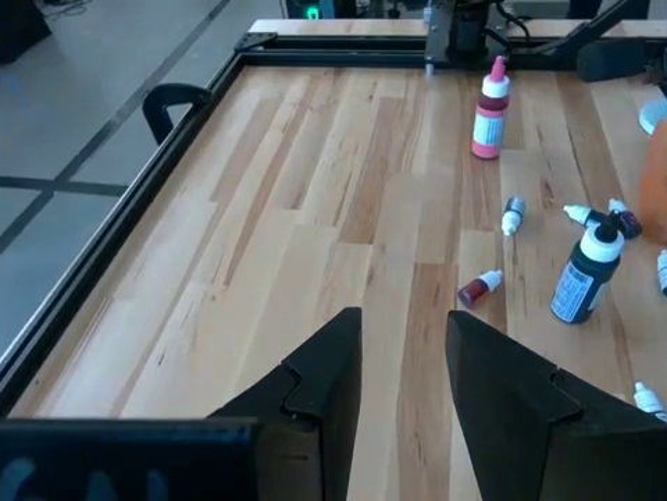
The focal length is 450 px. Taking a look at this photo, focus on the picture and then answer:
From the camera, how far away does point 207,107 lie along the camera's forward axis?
66.0 centimetres

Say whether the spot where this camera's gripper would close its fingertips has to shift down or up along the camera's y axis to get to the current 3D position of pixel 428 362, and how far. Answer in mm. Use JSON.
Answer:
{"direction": "down", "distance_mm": 73}

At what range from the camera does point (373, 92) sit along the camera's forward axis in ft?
2.165

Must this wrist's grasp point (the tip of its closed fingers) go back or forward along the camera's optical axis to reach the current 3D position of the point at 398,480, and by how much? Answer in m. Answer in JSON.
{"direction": "forward", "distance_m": 0.203}

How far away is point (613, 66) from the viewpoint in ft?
1.051

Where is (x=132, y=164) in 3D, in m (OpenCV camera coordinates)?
(-0.856, -0.366, 2.003)

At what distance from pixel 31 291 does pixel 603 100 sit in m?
1.732

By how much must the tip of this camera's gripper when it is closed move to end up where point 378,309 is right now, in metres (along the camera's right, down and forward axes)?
(0.022, 0.034, 0.301)

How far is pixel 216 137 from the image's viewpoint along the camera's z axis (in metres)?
0.629

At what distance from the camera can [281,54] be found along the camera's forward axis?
0.741 m

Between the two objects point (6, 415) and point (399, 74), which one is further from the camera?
point (399, 74)

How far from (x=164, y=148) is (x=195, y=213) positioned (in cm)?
12.4

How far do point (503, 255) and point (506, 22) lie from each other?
0.493 metres

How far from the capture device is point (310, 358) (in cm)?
7.8

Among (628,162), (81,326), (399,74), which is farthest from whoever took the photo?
(399,74)

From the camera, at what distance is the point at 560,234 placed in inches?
17.26

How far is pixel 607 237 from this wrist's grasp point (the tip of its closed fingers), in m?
0.267

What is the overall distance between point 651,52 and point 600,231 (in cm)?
14.1

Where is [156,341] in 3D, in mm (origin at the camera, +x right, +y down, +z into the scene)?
(-159, 82, 418)

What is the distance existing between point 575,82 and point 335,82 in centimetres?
35.2

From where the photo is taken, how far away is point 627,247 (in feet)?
1.371

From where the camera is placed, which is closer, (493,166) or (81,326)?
(81,326)

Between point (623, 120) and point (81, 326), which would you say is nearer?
point (81, 326)

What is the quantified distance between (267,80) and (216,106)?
0.318 ft

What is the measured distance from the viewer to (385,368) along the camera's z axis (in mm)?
370

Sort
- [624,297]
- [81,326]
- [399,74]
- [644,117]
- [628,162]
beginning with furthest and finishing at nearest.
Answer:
[399,74], [644,117], [628,162], [81,326], [624,297]

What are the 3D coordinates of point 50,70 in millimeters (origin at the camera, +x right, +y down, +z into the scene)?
(-1642, -1049, 2759)
